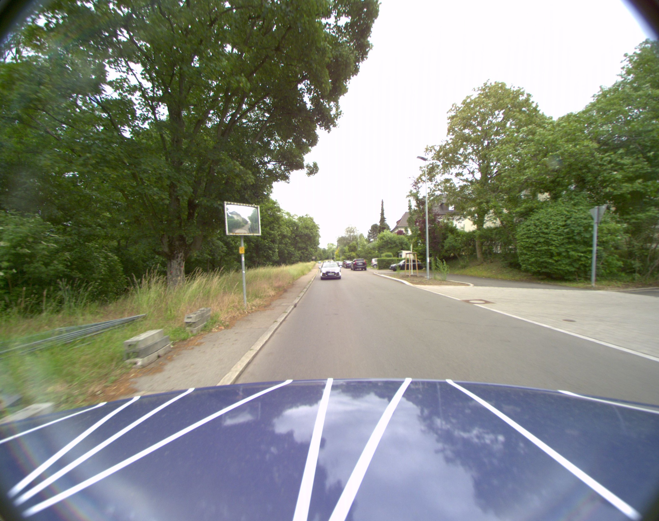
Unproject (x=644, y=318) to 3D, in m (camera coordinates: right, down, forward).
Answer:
(7.47, 1.31, 5.51)

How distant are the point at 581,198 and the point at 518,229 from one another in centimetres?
373

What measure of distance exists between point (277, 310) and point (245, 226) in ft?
9.44

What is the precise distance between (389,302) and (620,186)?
37.6ft

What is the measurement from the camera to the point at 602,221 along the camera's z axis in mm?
8712

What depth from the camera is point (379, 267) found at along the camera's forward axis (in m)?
33.5

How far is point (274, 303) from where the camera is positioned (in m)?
8.98

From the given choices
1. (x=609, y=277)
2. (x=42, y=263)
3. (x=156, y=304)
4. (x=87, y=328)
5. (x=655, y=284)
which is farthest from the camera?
(x=609, y=277)

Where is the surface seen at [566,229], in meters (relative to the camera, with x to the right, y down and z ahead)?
(10.15, -1.45, 9.96)

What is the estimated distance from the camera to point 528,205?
11750mm

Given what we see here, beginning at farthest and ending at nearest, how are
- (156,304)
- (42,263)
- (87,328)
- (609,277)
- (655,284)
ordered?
(609,277)
(655,284)
(42,263)
(156,304)
(87,328)

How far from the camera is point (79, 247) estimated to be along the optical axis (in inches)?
496

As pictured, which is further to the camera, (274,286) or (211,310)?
(274,286)

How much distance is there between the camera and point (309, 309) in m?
8.06

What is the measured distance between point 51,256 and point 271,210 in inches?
826

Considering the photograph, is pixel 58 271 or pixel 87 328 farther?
pixel 58 271

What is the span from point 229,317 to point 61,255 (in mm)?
9795

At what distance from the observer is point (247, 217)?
6824 mm

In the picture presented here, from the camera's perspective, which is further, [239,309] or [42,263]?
[42,263]

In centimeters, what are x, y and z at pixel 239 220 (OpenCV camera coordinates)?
(-259, -121, 661)

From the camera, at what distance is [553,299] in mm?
8029

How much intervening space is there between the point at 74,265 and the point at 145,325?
27.3 ft

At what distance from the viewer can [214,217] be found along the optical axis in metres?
9.44
